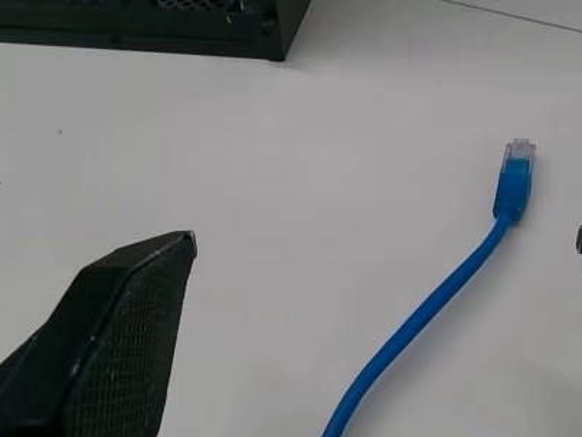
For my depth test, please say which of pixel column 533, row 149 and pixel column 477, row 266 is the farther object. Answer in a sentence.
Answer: Ranking pixel column 533, row 149 and pixel column 477, row 266 by depth, the farther comes out as pixel column 533, row 149.
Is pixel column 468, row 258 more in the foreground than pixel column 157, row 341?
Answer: Nope.
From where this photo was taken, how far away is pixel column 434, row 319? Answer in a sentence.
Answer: Measured from the camera, pixel column 434, row 319 is 16.5 cm away.
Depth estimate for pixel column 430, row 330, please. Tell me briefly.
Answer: Pixel column 430, row 330 sits 16.3 cm from the camera.
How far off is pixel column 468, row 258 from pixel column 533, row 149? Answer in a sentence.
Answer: Measured point to point, pixel column 533, row 149 and pixel column 468, row 258 are 6.2 cm apart.
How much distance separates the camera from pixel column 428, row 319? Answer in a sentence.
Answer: The distance between the lens and pixel column 428, row 319 is 15.9 cm.
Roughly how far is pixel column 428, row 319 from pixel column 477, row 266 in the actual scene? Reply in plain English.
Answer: Straight-line distance, pixel column 428, row 319 to pixel column 477, row 266: 2.4 cm.
